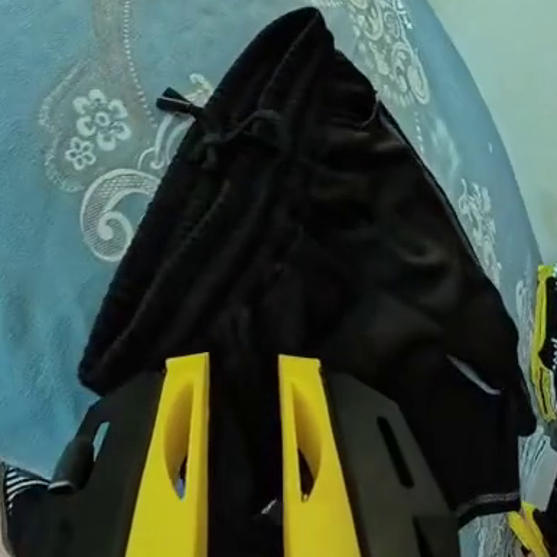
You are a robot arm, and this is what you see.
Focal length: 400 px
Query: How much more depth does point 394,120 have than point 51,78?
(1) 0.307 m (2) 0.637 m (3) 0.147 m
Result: 1
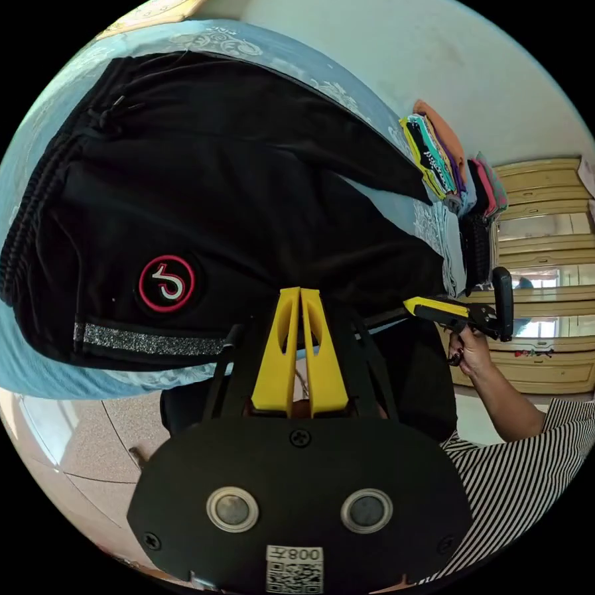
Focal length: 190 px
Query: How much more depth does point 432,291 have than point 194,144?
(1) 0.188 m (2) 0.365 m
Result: 2
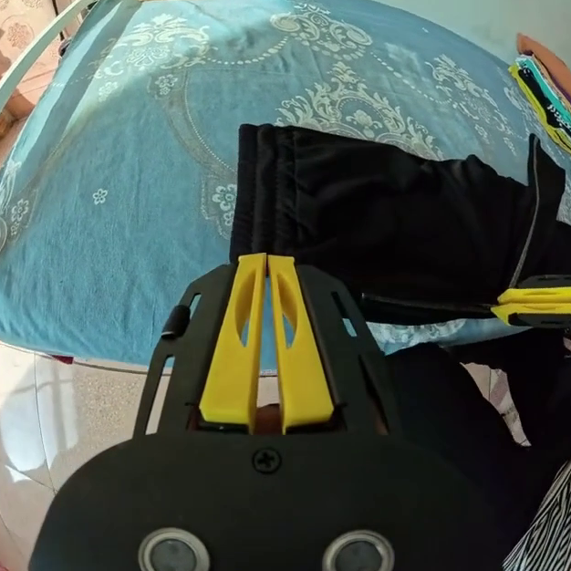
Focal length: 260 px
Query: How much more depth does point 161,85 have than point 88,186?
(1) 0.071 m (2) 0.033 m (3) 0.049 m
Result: 3
